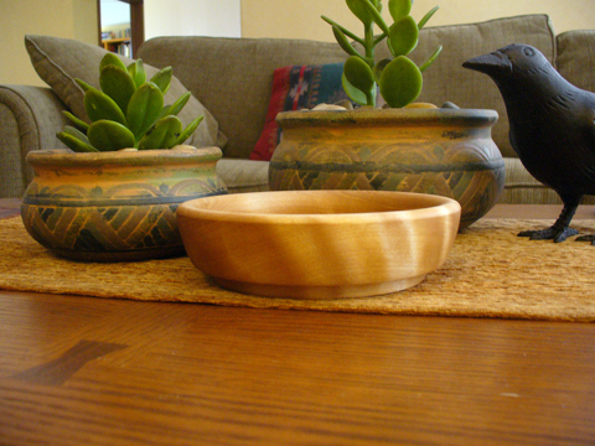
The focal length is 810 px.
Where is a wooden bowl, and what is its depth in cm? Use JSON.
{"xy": [319, 240], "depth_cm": 48.1}
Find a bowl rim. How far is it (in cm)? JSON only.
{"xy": [320, 217], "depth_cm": 48.1}
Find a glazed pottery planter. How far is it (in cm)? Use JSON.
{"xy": [393, 155], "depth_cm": 64.8}
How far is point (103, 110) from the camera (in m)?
0.601
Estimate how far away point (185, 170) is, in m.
0.619
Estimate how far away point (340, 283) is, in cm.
49.6
